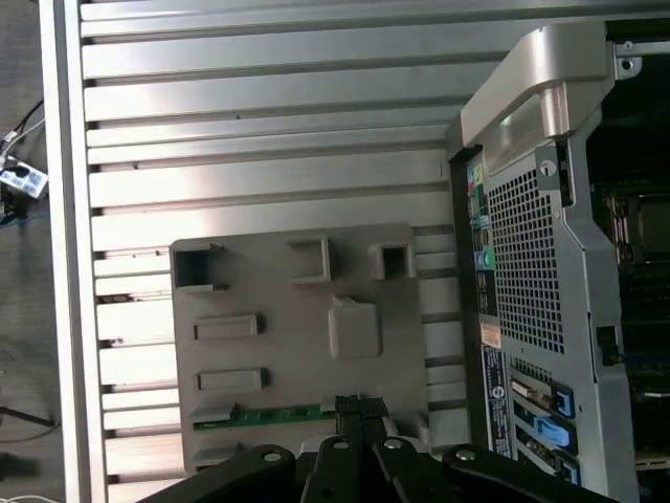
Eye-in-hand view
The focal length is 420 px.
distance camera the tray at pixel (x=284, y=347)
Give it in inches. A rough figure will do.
14 in.
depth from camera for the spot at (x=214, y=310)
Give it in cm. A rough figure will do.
Around 36 cm.
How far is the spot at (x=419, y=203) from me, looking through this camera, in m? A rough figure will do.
Estimated at 0.38 m.
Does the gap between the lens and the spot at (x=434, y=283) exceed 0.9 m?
no
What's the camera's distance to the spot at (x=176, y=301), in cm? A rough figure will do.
36 cm.
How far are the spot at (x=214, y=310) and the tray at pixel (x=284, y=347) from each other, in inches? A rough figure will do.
Around 3 in, point to point.
